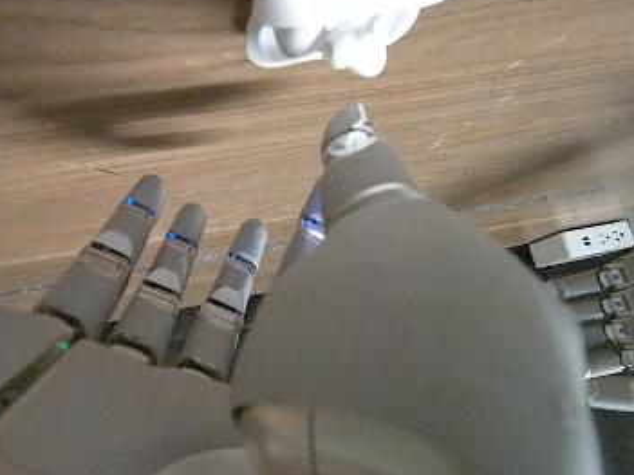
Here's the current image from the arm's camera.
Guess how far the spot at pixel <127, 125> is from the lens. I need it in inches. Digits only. 7.0
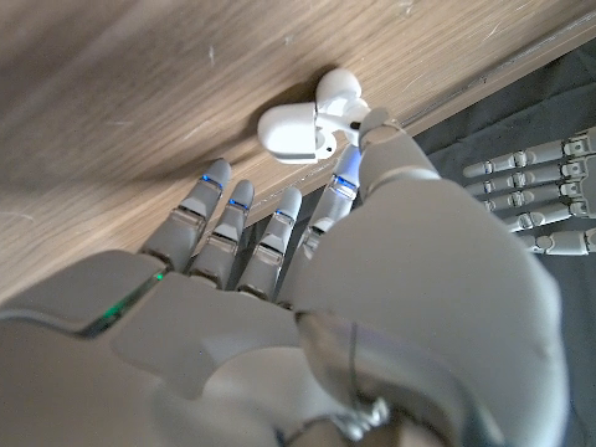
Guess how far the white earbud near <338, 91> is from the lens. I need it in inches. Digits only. 5.1
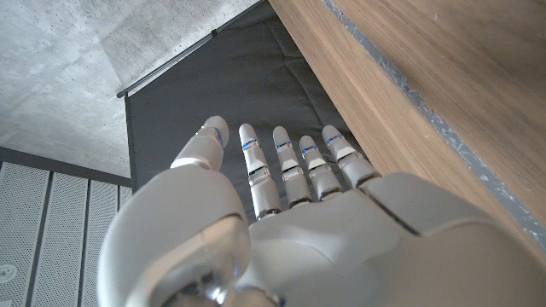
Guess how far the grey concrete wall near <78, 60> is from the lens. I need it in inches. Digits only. 32.6
